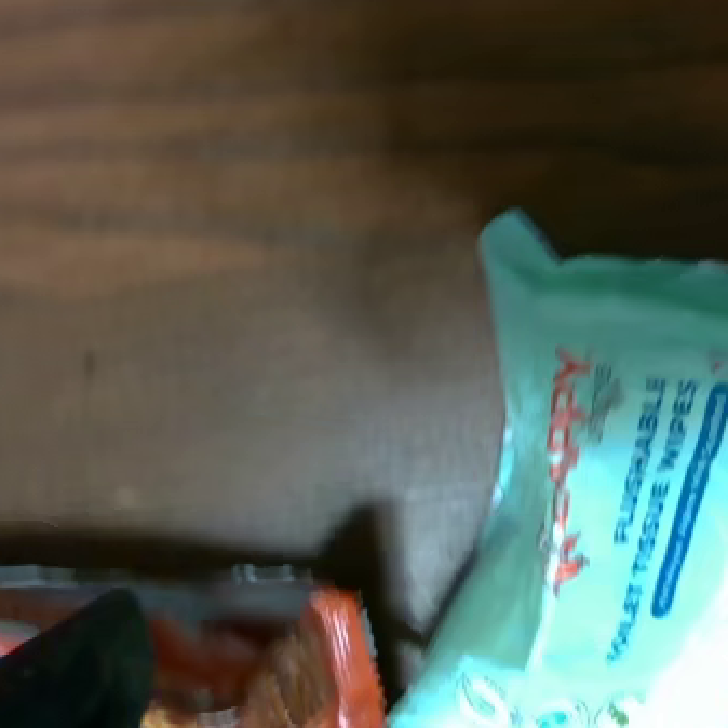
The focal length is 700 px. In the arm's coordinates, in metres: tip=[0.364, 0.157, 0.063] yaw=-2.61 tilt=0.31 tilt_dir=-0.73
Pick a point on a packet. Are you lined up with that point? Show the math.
Packet: pixel (677, 366)
Spot straight below the gripper: (493, 512)
Offset right in the picture ≈ 0.034 m
Offset up in the picture ≈ 0.034 m
Picture right, in the arm's axes = (cos(yaw), sin(yaw)) = (cos(-2.61), sin(-2.61)) = (-0.862, -0.507)
Picture up, in the arm's axes = (-sin(yaw), cos(yaw)) = (0.507, -0.862)
Move = offset right × picture right + offset up × picture up = 0.034 × (-0.862, -0.507) + 0.034 × (0.507, -0.862) = (-0.012, -0.047) m
Goal = tip + move = (0.364, 0.157) + (-0.012, -0.047) = (0.352, 0.110) m
Distance to move = √((-0.012)² + (-0.047)²) = 0.049 m
Lined up (within 0.02 m)? 0.049 ≥ 0.02, so no
